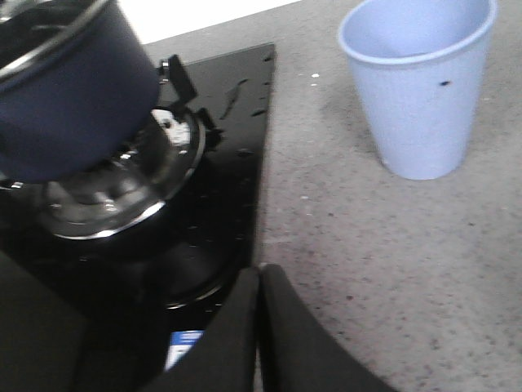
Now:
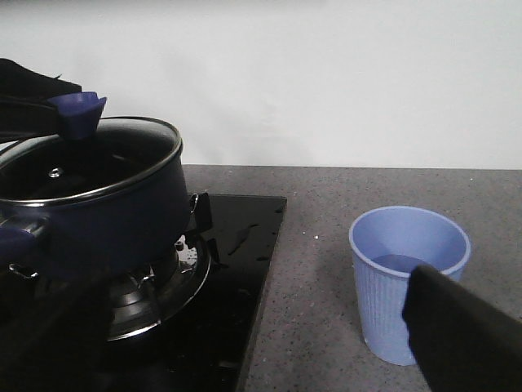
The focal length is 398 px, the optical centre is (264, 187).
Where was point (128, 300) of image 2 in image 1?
[125, 188]
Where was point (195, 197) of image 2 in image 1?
[162, 62]
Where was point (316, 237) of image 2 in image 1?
[314, 75]
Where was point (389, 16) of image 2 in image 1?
out of view
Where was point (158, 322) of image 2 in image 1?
[161, 202]
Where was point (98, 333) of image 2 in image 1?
on the gripper
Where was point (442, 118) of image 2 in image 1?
out of view
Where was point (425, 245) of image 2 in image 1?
[440, 29]
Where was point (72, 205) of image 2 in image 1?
[3, 90]
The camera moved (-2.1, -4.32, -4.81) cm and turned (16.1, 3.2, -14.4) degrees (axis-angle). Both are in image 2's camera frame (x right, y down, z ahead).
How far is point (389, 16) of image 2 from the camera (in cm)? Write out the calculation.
In image 1: out of view, so can't triangulate
Depth by eye ≈ 51.1 cm
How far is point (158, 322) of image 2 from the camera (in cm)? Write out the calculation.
In image 1: (161, 202)
Lens distortion: small
Without the rotation = (161, 202) rotated by (-16.1, -3.2, 14.4) degrees = (117, 287)
Disparity in x = 117 − 158 = -41 px
Pixels from centre = 117 − 264 = -147 px
Depth = (focal length × move right − pixels from centre × move ahead) ÷ disparity = (398 × (-2.1) − (-147) × (-4.81)) ÷ (-41) = (-835.8 − 707.07) ÷ (-41) = -1542.87 ÷ (-41) = 37.6 cm
